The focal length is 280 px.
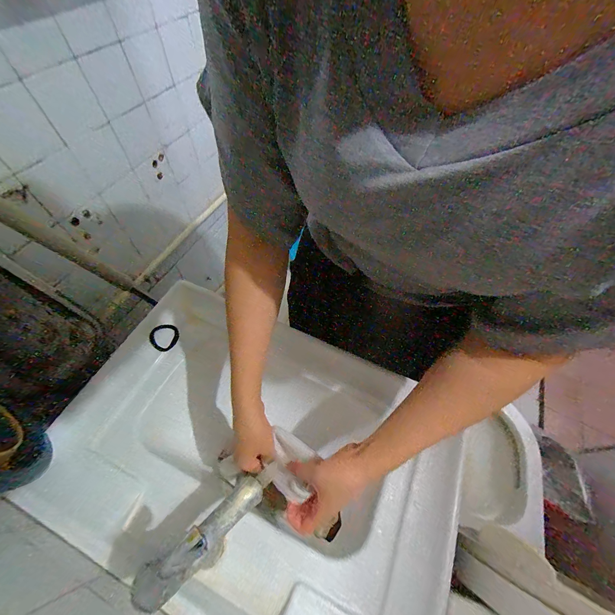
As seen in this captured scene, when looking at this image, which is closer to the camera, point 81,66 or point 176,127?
point 81,66

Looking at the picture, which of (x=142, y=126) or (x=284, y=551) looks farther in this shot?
(x=142, y=126)

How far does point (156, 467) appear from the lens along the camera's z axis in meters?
0.463

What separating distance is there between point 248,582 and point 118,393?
34.1 cm

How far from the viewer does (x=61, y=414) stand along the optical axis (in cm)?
43.7

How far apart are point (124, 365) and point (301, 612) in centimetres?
44.1

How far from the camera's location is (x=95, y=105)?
1.900 ft

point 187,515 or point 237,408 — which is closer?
point 237,408

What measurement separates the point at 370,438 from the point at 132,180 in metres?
0.819

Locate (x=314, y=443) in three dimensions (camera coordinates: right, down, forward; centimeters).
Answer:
(1.3, 24.2, 50.2)

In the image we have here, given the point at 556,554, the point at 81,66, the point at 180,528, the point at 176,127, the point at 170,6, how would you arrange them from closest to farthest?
the point at 556,554 → the point at 180,528 → the point at 81,66 → the point at 170,6 → the point at 176,127

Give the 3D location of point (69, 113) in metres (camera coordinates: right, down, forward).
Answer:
(-0.455, -0.370, 0.538)

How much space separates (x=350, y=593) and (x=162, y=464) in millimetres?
333

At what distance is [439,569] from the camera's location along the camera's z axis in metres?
0.365

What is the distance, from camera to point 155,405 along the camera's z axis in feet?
1.614

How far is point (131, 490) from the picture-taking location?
434mm

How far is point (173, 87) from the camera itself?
723mm

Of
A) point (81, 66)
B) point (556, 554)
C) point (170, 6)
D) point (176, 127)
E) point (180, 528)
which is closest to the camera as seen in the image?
point (556, 554)

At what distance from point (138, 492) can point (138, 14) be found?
35.77 inches

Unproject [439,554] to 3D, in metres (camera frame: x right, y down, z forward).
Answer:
(0.175, 0.326, 0.373)

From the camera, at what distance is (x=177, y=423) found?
504 millimetres

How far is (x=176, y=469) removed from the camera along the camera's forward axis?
0.476 metres

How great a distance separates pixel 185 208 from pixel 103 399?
647mm
